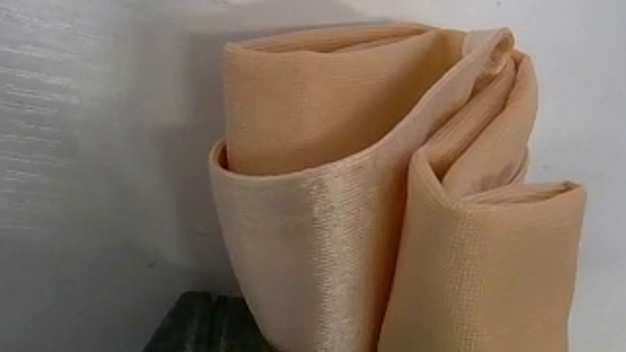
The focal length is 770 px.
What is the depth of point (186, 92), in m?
0.132
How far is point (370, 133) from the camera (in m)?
0.129
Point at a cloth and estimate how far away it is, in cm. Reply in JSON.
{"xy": [405, 272], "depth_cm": 10.9}
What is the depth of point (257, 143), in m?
0.123
